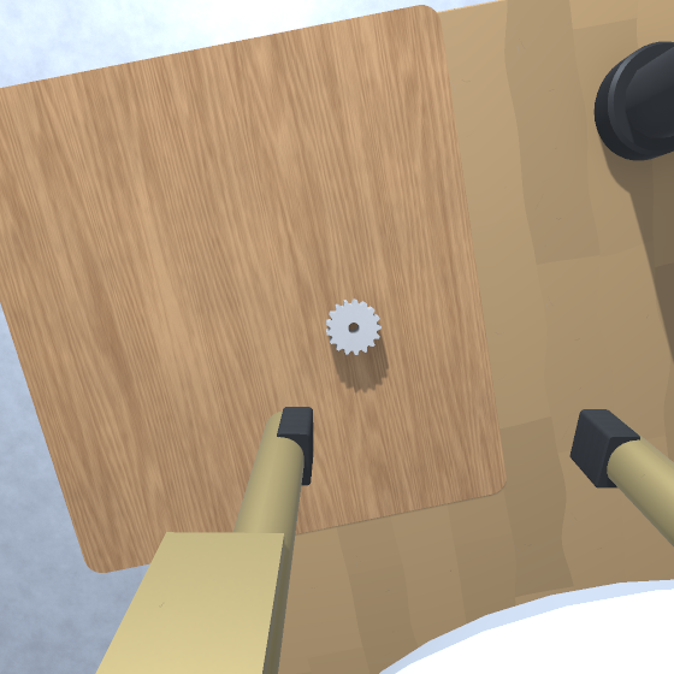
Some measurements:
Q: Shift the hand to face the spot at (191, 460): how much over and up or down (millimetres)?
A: 175 mm left, 176 mm down
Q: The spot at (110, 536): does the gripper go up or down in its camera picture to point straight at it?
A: down
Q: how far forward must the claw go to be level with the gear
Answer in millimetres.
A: 236 mm
